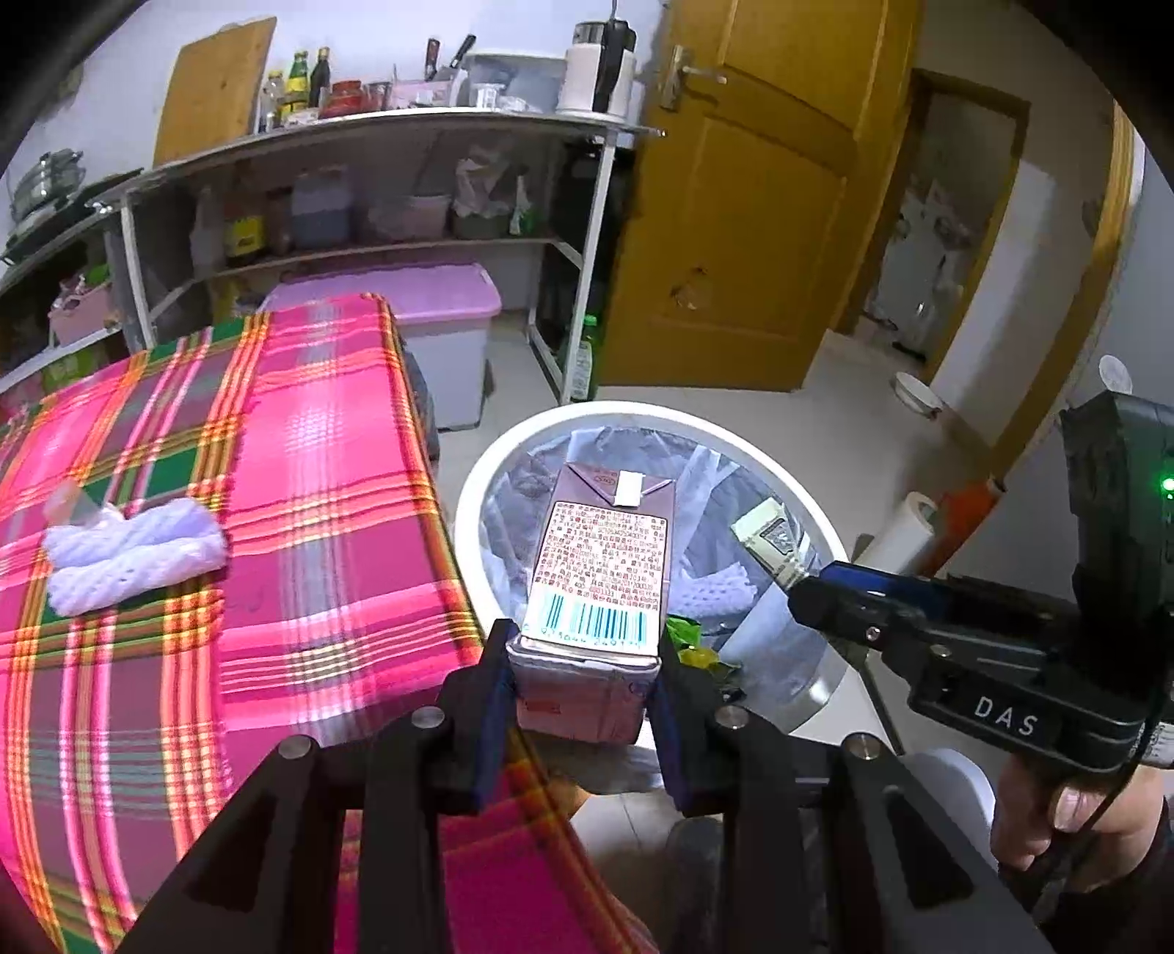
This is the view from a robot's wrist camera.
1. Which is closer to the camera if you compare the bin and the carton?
carton
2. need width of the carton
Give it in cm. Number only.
3.3
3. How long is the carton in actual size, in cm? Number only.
8.3
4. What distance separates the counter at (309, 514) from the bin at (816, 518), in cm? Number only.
30.4
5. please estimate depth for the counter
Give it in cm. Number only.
17.8
